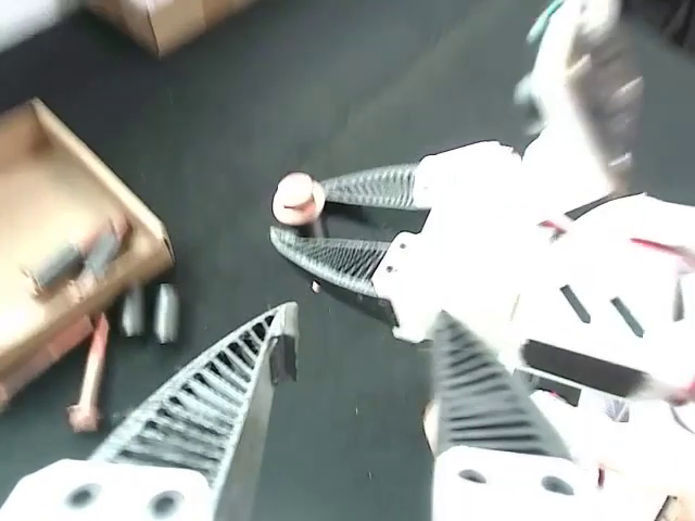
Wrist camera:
Question: Which lies at a shorter distance from the camera: the spot at pixel 63,295 or the spot at pixel 205,75?
Answer: The spot at pixel 63,295

Question: Compute the depth of the spot at pixel 340,59 in camera coordinates.
Answer: 20.8 inches

Question: Compared with the spot at pixel 496,37, is the spot at pixel 83,97 farther from the camera? (Y/N)
Answer: N

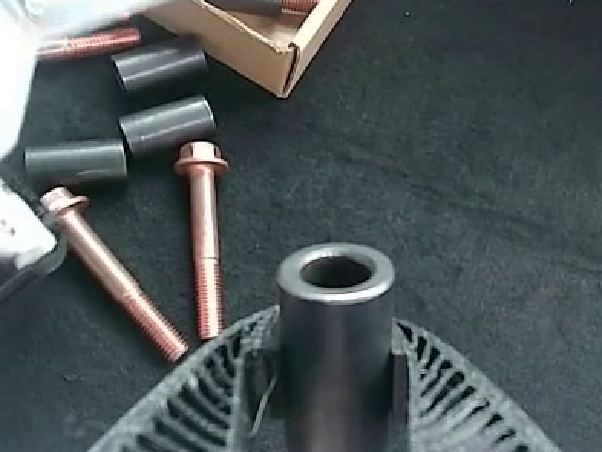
Question: Which lies at a shorter distance from the camera: the spot at pixel 529,445 or the spot at pixel 195,16?
Answer: The spot at pixel 529,445

Question: Compute the depth of the spot at pixel 345,333 in camera coordinates.
Answer: 4.6 inches

Question: Compared with the spot at pixel 281,380, is the spot at pixel 43,135 farther from the camera? (Y/N)
Answer: Y

